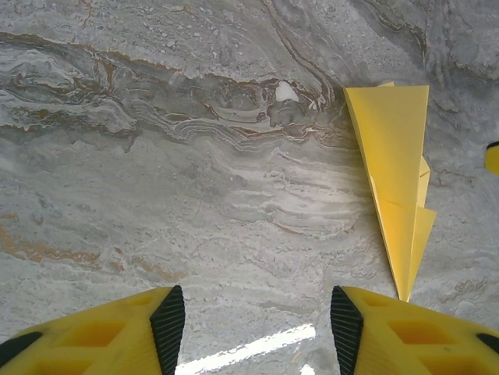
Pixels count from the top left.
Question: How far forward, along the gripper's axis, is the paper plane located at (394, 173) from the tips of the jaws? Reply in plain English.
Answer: Ignoring sideways offset, the paper plane located at (394, 173) is ahead of the fingertips along the tool axis by 6.6 inches.

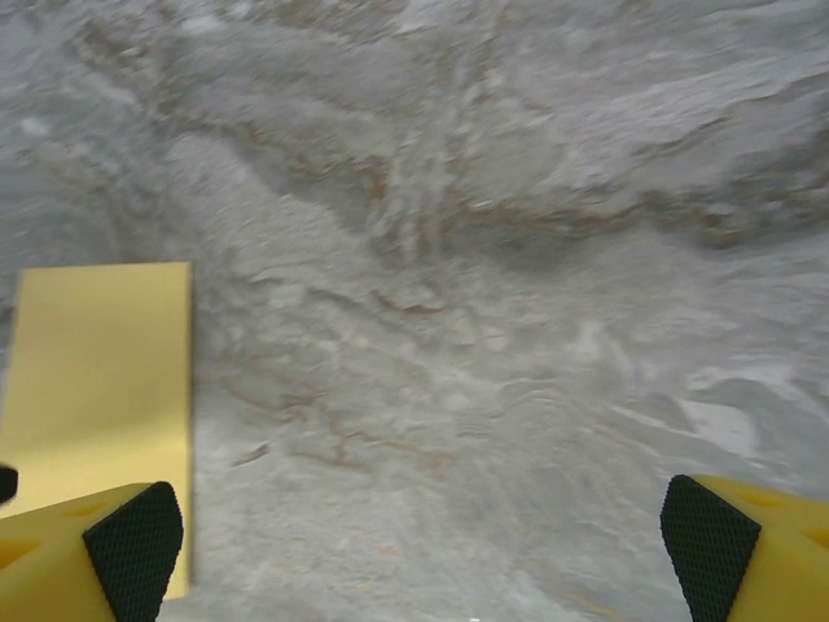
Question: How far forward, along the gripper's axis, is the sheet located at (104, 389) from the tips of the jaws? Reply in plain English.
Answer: Ignoring sideways offset, the sheet located at (104, 389) is ahead of the fingertips along the tool axis by 7.1 inches.

